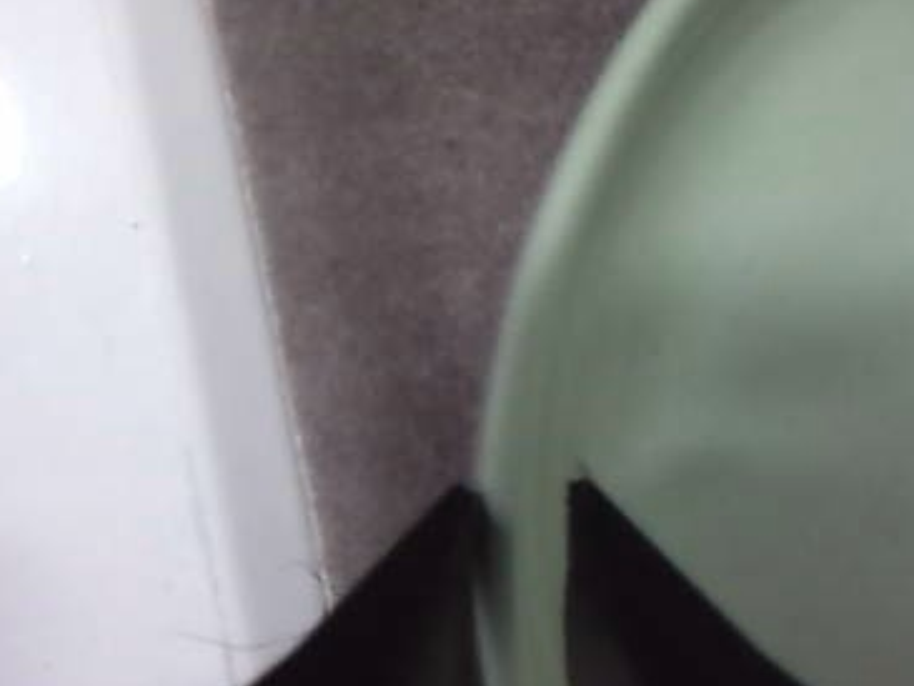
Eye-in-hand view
Wrist camera view: which way, up or down, to aim the gripper at the pale green plate @ x=907, y=299?
=> up
My fingers vs the pale green plate @ x=907, y=299: how far apart, left to right in cm? Leave out the unit. Count left as positive.
=> -5.2
How far is the pale green plate @ x=907, y=299 beyond where the jaws currently end, along the gripper axis in cm? Leave out the unit.
=> 3.6
